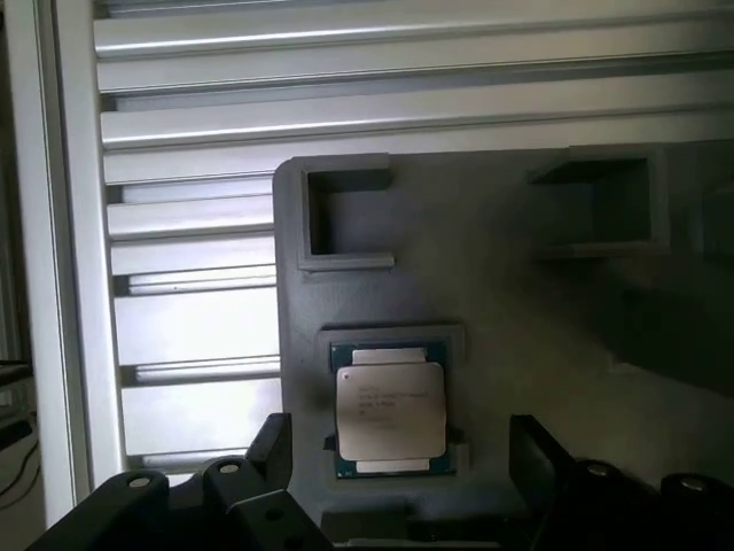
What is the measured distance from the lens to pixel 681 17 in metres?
0.190

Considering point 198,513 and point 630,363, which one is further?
point 630,363

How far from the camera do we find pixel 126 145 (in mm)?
193

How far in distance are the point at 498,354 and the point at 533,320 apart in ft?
0.066

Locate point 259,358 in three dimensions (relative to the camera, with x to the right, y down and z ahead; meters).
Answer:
(-0.046, 0.033, 0.193)

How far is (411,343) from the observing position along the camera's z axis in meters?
0.175

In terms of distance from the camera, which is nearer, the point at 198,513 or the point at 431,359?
the point at 198,513

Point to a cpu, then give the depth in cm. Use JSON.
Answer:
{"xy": [390, 410], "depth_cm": 17.1}

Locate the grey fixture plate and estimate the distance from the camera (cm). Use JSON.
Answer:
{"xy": [516, 320], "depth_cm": 18.7}

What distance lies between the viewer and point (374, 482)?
176 millimetres

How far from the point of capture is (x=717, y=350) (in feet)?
0.440

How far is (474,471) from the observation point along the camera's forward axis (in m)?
0.187

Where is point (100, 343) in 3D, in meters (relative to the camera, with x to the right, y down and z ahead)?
(-0.115, 0.027, 0.193)

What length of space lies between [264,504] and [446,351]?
0.106 meters

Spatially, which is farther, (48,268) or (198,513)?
(48,268)

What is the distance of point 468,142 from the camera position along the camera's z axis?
0.191m

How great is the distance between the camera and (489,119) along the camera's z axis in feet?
0.631

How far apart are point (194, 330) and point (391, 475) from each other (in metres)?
0.102

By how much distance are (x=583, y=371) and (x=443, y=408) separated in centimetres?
6.4
